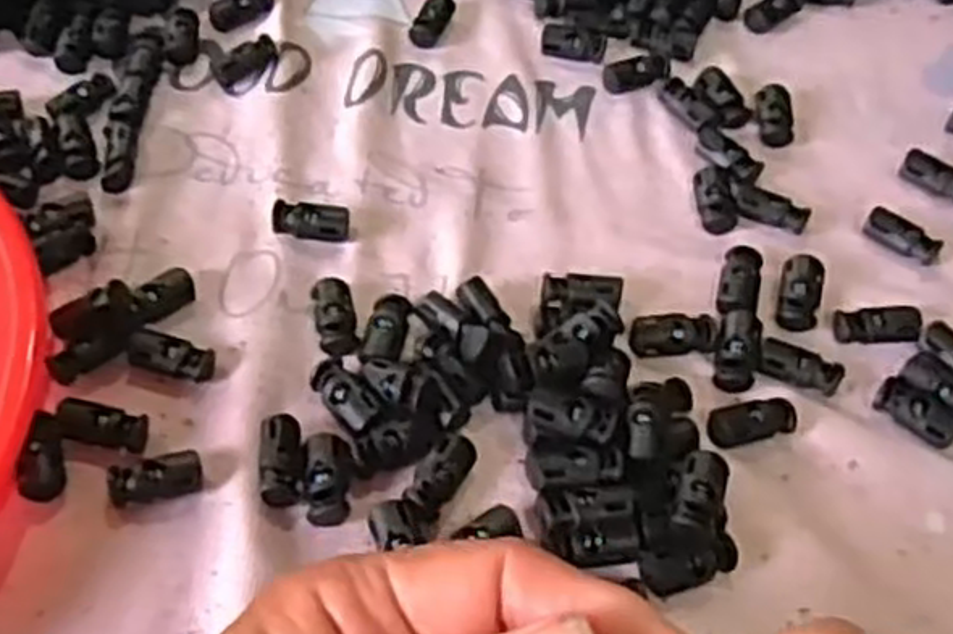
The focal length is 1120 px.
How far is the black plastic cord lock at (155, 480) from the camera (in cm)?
33.2
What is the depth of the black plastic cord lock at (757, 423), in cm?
35.5
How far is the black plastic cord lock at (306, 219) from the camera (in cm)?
39.5
